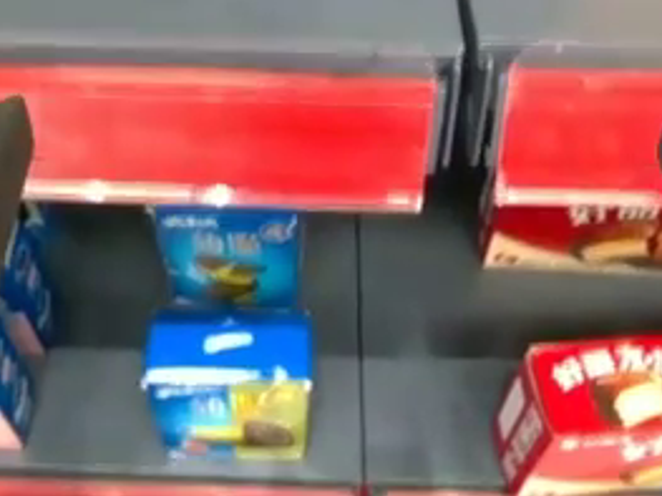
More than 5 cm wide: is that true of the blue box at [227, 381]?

Yep.

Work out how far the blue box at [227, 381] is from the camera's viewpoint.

Its depth is about 46.8 cm.

